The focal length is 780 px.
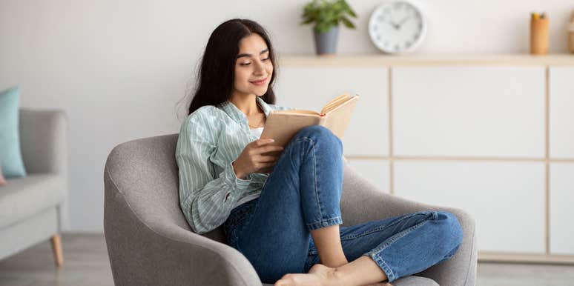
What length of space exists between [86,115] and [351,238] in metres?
2.59

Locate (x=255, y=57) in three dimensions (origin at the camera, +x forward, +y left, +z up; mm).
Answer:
(2455, 99, 269)

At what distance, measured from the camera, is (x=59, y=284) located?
3607 millimetres

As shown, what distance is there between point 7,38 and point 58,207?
1.24 m

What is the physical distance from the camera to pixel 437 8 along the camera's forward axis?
160 inches

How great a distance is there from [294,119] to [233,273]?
513 mm

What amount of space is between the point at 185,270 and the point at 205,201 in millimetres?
348

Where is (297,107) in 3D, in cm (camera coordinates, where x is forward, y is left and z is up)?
(393, -5, 18)

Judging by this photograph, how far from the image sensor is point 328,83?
3.87m

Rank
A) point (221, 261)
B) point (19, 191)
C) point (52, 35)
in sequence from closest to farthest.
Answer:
point (221, 261) < point (19, 191) < point (52, 35)

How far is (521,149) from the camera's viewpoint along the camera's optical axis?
146 inches

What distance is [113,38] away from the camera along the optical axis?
14.5ft

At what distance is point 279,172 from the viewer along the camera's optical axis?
2109 millimetres

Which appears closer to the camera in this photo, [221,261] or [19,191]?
[221,261]

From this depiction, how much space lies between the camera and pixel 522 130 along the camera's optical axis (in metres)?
3.71

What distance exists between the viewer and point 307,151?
2.09 meters

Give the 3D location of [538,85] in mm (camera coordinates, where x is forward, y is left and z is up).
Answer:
(3660, -1173, 269)

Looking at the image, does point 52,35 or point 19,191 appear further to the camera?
point 52,35

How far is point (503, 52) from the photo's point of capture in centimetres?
403

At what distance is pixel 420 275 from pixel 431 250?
0.15 m

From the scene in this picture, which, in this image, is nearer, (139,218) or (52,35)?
(139,218)

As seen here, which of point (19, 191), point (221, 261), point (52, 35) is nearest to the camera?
point (221, 261)

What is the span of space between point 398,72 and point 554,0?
0.89 metres
